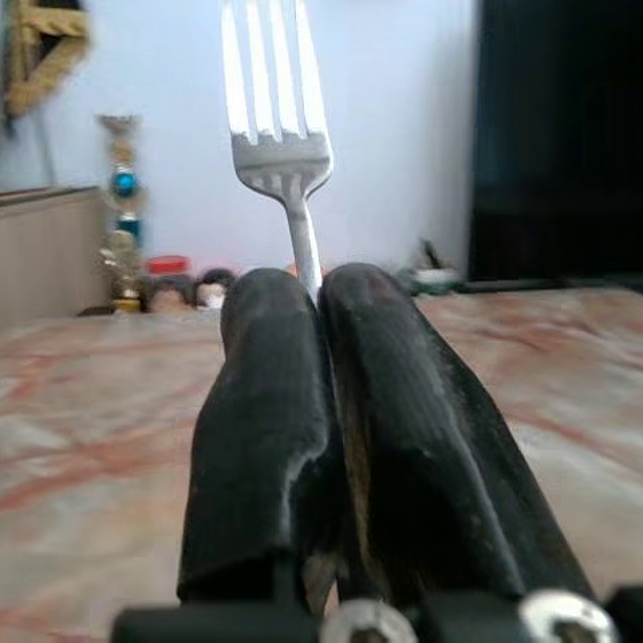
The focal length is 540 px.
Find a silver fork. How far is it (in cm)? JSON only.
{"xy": [283, 161], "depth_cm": 11.7}
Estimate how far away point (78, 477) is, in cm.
38.9
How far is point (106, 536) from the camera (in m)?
0.32
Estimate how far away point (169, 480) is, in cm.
37.4
